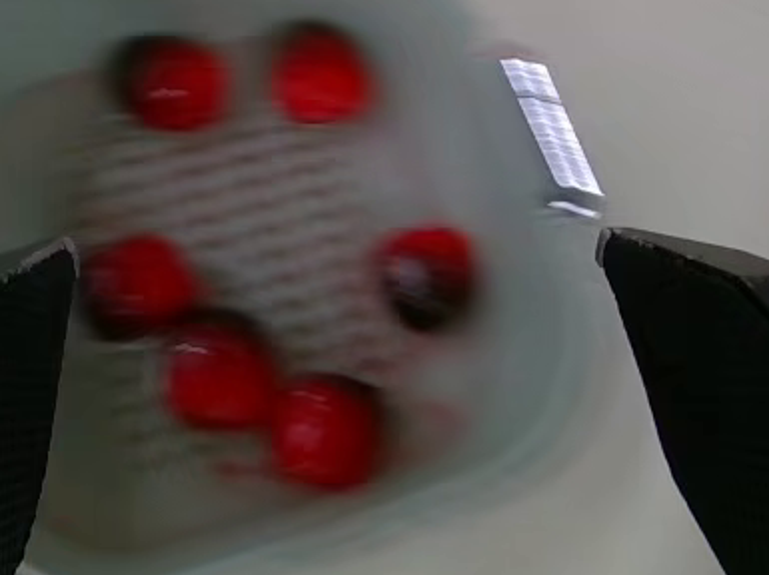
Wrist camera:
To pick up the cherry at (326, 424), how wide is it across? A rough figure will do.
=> 1 inch
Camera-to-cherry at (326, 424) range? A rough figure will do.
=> 8 inches
